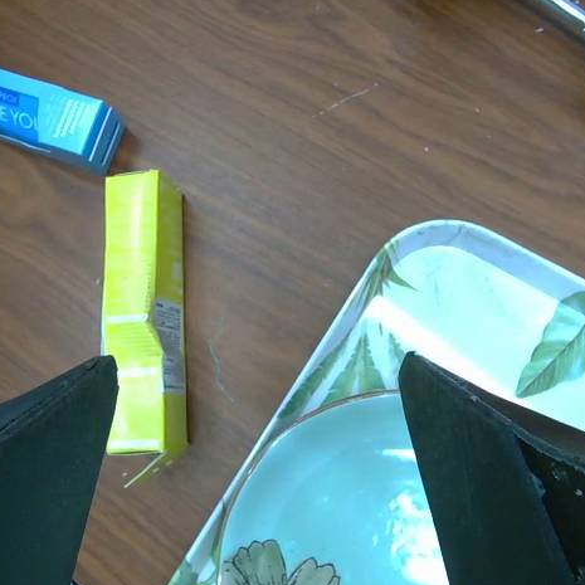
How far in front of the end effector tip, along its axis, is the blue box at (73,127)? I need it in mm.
192
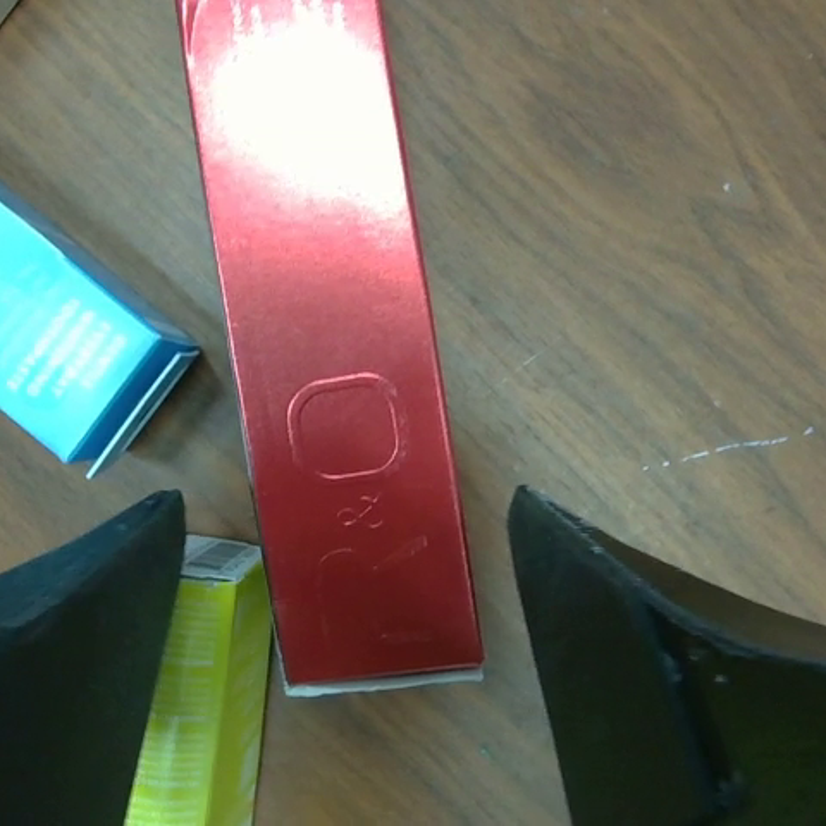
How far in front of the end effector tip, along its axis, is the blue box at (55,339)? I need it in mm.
28
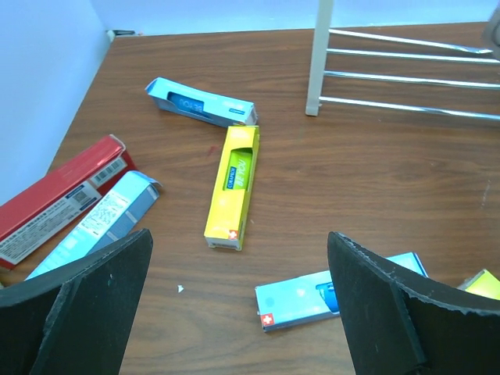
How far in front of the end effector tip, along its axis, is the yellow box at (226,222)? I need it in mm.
112
